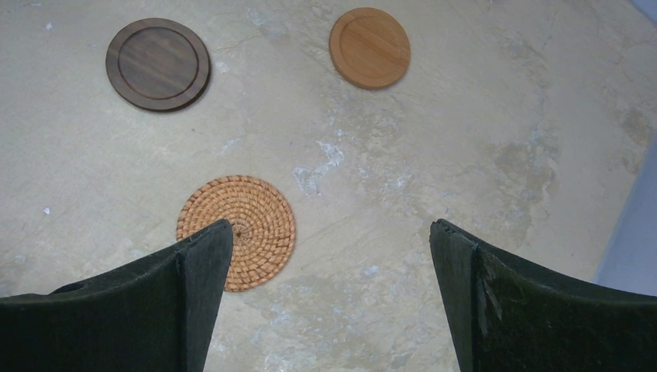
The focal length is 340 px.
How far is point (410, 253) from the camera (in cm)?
35.3
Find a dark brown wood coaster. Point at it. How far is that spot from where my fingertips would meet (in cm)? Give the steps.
Where the fingertips would meet: pixel (331, 226), depth ≈ 15.0 cm
Dark brown wood coaster: pixel (158, 58), depth ≈ 31.1 cm
Forward = object depth − fingertip depth = 31.1 − 15.0 = 16.1 cm
Right of the fingertips ≈ -16.3 cm
Down from the fingertips ≈ -13.9 cm
Distance = √(forward² + right² + down²) = √(16.1² + (-16.3)² + (-13.9)²) = 26.8 cm
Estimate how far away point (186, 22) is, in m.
0.32
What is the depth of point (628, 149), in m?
0.43
